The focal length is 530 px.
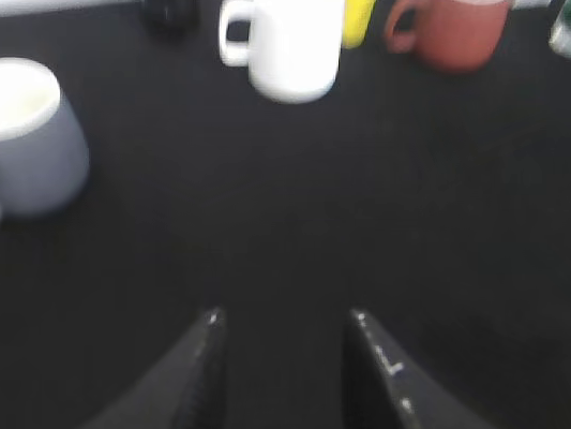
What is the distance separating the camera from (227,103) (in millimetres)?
488

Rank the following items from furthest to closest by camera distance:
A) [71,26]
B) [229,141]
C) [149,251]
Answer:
[71,26] > [229,141] > [149,251]

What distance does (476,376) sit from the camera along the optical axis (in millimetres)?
329

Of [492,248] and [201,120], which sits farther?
[201,120]

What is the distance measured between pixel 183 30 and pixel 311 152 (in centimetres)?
21.6

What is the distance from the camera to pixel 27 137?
346 millimetres

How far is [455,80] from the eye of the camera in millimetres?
537

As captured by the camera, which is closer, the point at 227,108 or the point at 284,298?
the point at 284,298

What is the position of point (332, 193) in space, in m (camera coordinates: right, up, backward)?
(0.038, 0.017, -0.422)

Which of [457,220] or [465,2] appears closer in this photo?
[457,220]

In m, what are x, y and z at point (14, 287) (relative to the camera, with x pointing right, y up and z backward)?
(-0.178, -0.048, -0.346)

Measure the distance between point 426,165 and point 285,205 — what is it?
0.13m

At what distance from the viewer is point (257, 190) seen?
0.42 meters

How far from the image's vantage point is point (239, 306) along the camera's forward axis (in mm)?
348

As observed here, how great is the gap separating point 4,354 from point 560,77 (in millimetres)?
559

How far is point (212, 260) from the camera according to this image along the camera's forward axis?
0.37 meters

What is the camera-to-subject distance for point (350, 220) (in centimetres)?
40.5

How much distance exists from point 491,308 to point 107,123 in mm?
340

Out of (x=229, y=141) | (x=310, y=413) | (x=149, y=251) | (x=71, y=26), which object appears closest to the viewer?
(x=310, y=413)

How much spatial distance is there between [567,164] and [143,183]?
14.17 inches

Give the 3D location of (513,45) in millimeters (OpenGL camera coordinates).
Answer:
(252, 187, -591)

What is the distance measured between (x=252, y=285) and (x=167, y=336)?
0.213ft

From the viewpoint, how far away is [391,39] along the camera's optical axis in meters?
0.55
